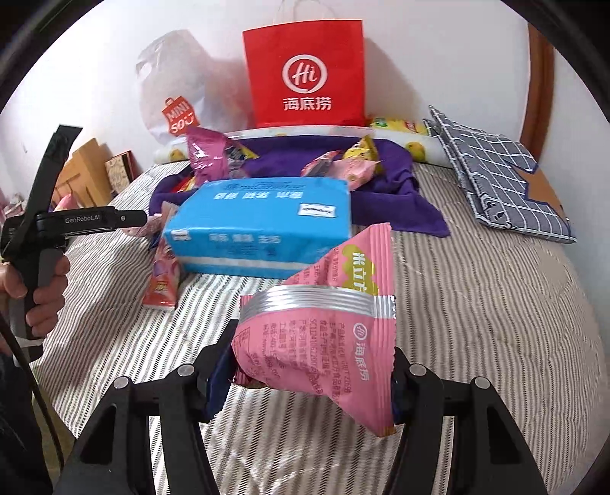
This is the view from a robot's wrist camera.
the blue tissue pack at pixel (263,225) z-depth: 0.165 m.
Euclidean the red-orange packet at pixel (162,278)–the blue tissue pack at pixel (263,225): 0.111 m.
deeper of the pink snack packet at pixel (324,343) and pixel (461,201): Pixel (461,201).
more distant of the red-orange packet at pixel (162,278) / the striped bed at pixel (477,324): The red-orange packet.
